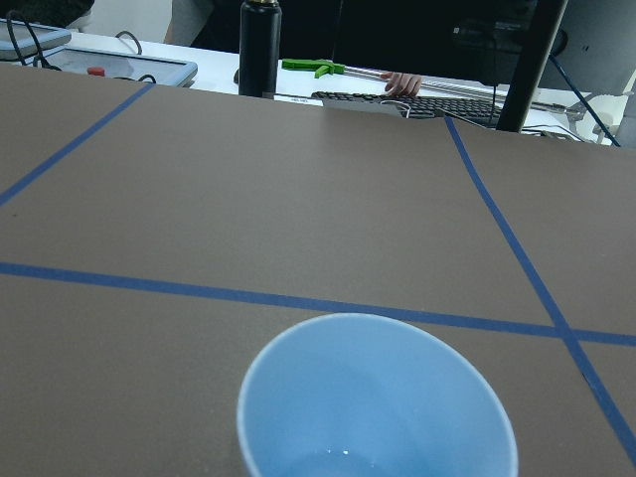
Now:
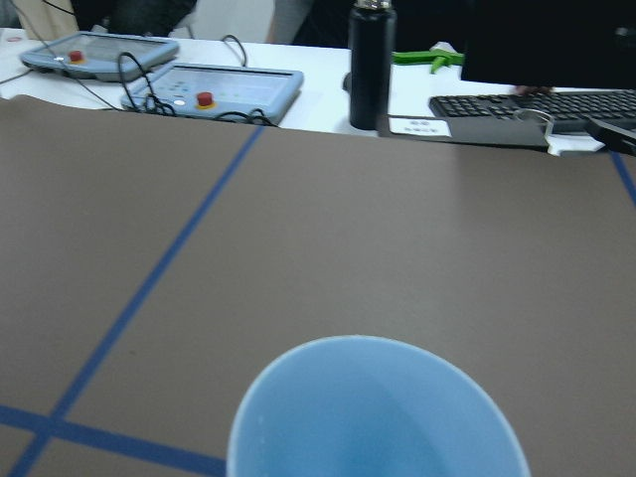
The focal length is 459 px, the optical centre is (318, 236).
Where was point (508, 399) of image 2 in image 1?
[282, 204]
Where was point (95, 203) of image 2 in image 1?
out of view
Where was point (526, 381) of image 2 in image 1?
[297, 195]
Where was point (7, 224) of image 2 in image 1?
out of view
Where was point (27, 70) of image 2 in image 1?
out of view
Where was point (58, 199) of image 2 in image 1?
out of view
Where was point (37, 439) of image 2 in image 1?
out of view
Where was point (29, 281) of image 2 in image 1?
out of view
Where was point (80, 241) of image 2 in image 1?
out of view
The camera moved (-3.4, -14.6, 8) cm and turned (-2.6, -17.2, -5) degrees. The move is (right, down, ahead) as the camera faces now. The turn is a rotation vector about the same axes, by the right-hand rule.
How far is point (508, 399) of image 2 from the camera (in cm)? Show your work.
Match in image 1: (282, 204)
Lens distortion: small
With the camera's turn undone = (282, 204) rotated by (2.6, 17.2, 5) degrees = (426, 185)
Disparity in y = 185 - 399 = -214 px
Pixels from centre = 185 - 236 = -51 px
Depth = (focal length * move down - pixels from centre * move ahead) / disparity = (459 * (-14.6) - (-51) * 8) / (-214) = (-6701.4 - (-408)) / (-214) = -6293.4 / (-214) = 29.4 cm
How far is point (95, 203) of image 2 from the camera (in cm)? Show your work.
Match in image 1: out of view, so can't triangulate
Depth by eye: about 46.0 cm
